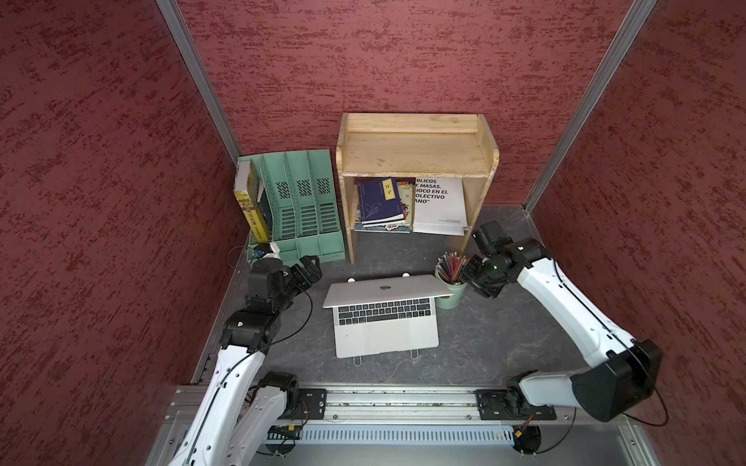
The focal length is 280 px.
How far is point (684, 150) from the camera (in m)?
0.629
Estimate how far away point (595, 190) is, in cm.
89.4
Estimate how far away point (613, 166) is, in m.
0.824
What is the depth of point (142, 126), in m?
0.656
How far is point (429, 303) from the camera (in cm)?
85.3
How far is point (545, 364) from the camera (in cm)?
82.7
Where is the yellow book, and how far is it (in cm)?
(246, 188), 90.9 cm
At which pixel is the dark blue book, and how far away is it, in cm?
(379, 200), 90.5 cm
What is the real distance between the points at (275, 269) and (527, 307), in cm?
82.0
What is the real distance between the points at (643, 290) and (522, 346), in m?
0.343
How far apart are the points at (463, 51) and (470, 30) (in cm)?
5.1
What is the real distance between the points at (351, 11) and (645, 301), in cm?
105.8
